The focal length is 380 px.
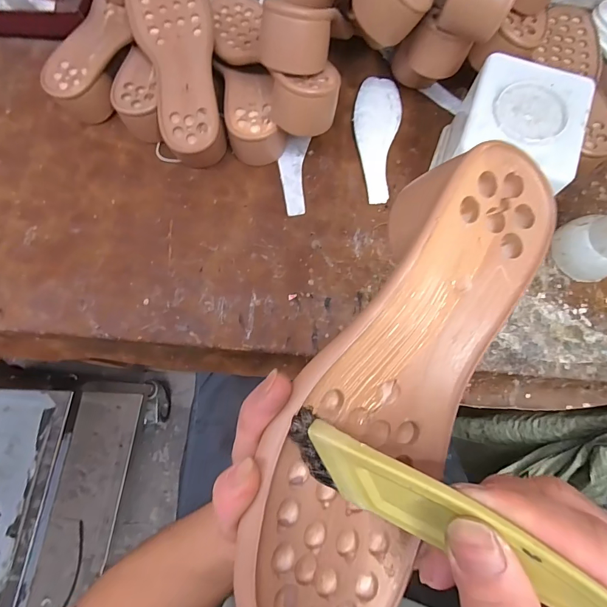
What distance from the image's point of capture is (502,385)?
45.3 cm

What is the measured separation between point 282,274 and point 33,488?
1.778 ft

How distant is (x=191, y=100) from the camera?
413 mm

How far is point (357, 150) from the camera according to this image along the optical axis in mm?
452

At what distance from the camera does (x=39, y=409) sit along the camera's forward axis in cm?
61.9

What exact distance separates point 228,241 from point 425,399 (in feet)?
1.020

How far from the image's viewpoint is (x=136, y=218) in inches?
17.35

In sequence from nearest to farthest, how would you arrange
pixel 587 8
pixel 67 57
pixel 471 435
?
pixel 67 57
pixel 587 8
pixel 471 435

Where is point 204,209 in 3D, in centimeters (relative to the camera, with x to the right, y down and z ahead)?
(-11.5, -10.9, 44.1)

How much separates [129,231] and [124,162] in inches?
3.57

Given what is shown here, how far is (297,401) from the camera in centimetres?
15.9

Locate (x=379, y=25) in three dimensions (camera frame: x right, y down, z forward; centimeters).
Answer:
(7.7, -28.1, 38.2)

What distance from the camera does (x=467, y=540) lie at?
122 mm

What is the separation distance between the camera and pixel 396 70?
468 mm

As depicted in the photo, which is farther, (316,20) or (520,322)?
(520,322)

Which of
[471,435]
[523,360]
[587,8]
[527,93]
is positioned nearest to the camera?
[527,93]

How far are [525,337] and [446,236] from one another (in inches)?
11.65

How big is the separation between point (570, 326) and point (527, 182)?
292mm

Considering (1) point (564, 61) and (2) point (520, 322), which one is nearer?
(2) point (520, 322)

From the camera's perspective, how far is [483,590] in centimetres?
11.9

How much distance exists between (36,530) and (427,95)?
0.843 m

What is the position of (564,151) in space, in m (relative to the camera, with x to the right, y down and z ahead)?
(0.224, -0.131, 0.325)

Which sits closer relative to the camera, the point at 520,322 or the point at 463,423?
the point at 520,322
